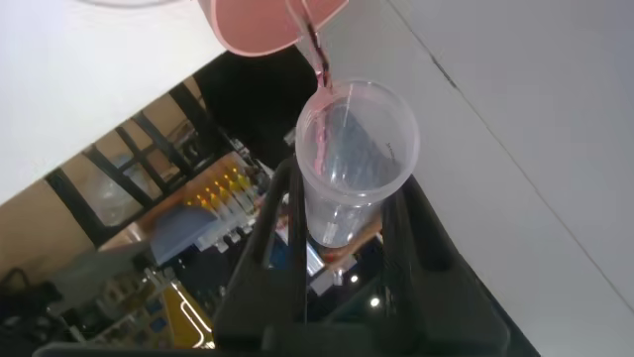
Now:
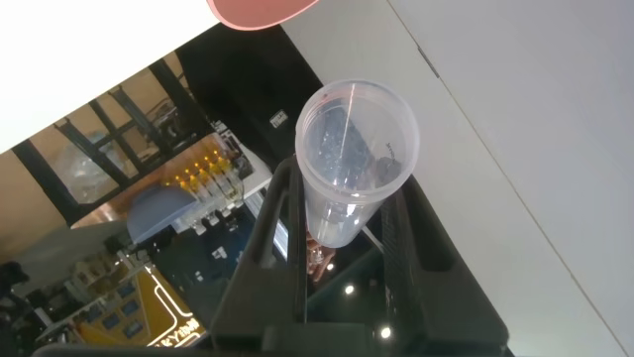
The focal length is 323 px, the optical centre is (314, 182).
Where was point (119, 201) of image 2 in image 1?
[145, 221]
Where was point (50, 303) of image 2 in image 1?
[83, 321]
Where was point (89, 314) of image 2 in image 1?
[119, 332]
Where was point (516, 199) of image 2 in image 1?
[546, 210]
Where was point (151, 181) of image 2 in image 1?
[173, 202]
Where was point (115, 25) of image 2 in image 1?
[131, 59]
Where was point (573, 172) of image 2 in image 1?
[608, 181]
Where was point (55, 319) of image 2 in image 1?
[88, 337]
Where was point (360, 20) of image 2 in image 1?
[371, 34]
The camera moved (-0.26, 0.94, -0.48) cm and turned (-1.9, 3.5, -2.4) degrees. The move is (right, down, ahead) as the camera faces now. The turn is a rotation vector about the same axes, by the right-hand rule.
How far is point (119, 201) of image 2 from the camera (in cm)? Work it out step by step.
Match in image 1: (145, 221)
Lens distortion: small
Corrected for the turn = (145, 221) rotated by (1.9, -3.5, 2.4) degrees = (118, 204)
Shift in y = 204 - 201 = 3 px, too small to triangulate
Estimated depth ≈ 83.7 cm
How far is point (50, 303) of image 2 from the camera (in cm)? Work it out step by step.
Match in image 1: (83, 321)
Lens distortion: small
Corrected for the turn = (83, 321) rotated by (1.9, -3.5, 2.4) degrees = (50, 304)
Shift in y = 304 - 303 = 1 px, too small to triangulate
Estimated depth ≈ 293.4 cm
